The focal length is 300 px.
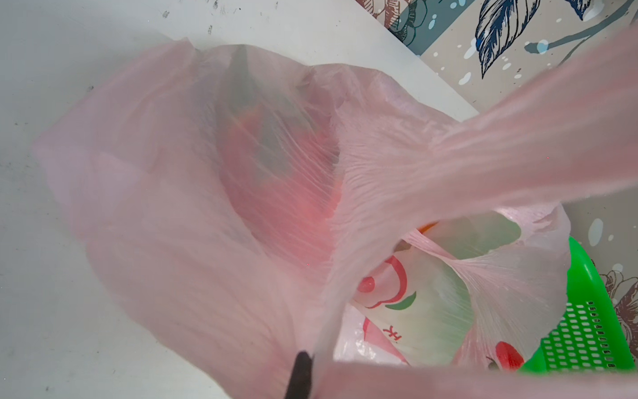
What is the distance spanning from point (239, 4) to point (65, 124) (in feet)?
0.743

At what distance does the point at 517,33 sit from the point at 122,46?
2.082ft

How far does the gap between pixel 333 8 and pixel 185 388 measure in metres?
0.475

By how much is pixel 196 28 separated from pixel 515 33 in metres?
0.565

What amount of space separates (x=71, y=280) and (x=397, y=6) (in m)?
0.579

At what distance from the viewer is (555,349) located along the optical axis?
447 millimetres

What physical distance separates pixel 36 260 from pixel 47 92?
105 mm

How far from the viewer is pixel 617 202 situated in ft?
2.450

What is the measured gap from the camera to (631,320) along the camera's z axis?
0.660m

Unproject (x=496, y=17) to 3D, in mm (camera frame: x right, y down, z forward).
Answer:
(313, -301, 537)

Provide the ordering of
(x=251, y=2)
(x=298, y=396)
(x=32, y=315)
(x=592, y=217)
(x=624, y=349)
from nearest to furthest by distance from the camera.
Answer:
1. (x=298, y=396)
2. (x=32, y=315)
3. (x=251, y=2)
4. (x=624, y=349)
5. (x=592, y=217)

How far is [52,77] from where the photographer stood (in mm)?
197

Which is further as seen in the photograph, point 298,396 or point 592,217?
point 592,217

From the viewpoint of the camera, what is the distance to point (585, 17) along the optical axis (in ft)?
1.729

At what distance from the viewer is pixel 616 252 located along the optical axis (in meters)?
0.716

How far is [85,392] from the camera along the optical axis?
0.159m

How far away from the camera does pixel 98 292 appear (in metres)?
0.175

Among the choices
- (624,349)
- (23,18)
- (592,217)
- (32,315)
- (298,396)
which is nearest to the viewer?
(298,396)

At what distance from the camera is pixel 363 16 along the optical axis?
0.501 m

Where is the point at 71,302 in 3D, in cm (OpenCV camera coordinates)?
(-14.0, 5.4, 16.7)

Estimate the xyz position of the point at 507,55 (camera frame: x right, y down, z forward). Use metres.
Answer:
(0.365, -0.262, 0.591)

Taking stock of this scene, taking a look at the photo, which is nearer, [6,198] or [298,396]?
[298,396]

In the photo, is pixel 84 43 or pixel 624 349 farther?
pixel 624 349
